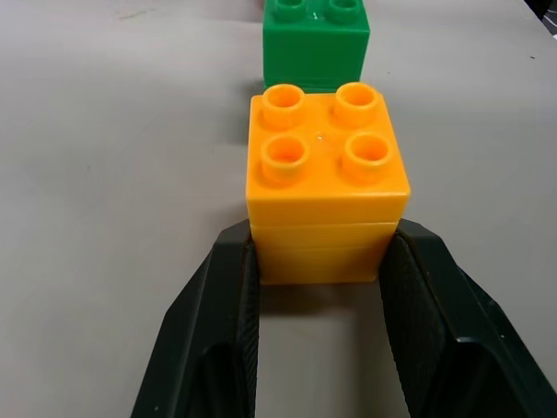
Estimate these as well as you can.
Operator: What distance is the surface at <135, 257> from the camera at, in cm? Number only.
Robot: 10.3
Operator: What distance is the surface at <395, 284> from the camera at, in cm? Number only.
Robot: 8.6
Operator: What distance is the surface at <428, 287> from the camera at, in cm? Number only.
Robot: 6.6
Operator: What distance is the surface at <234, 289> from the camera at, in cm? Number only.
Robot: 7.0
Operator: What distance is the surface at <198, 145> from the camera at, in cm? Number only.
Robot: 13.0
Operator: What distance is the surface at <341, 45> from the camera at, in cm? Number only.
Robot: 10.9
